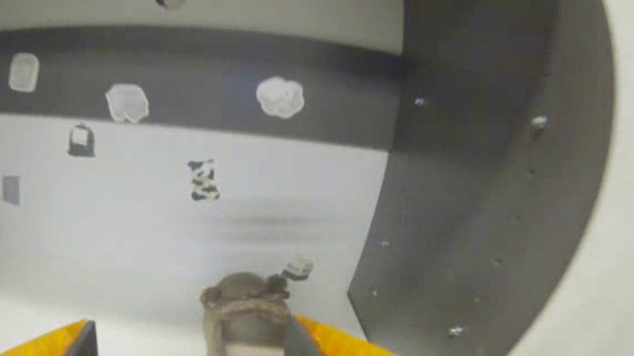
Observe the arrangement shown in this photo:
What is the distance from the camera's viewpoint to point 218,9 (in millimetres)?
322

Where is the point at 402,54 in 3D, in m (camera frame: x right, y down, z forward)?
(0.105, -0.151, 0.372)

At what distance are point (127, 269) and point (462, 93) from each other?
16.95 inches

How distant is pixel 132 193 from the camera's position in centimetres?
36.4

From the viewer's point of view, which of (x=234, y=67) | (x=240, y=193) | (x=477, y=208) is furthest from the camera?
(x=240, y=193)

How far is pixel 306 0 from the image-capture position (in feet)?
1.107

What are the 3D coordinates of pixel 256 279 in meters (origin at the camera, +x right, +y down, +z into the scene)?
(-0.049, 0.101, 0.300)

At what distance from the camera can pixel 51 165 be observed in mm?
331

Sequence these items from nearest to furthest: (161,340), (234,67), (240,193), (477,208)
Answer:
(477,208) < (161,340) < (234,67) < (240,193)

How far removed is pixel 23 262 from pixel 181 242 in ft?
0.719

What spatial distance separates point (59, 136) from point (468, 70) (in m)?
0.419

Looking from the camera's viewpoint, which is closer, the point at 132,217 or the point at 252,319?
the point at 252,319

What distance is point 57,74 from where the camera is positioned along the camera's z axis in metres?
0.300

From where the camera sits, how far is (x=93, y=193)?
353 mm

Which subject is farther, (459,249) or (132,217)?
(132,217)

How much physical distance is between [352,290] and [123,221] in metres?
0.305

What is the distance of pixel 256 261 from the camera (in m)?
0.420

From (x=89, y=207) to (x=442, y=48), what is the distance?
427 millimetres

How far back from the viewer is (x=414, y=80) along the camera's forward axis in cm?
35.0

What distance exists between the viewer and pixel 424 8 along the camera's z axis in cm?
31.4

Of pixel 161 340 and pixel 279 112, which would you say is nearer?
pixel 161 340

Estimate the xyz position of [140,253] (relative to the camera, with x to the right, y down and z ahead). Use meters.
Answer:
(-0.211, 0.108, 0.388)

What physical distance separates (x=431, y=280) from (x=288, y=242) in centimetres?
19.4
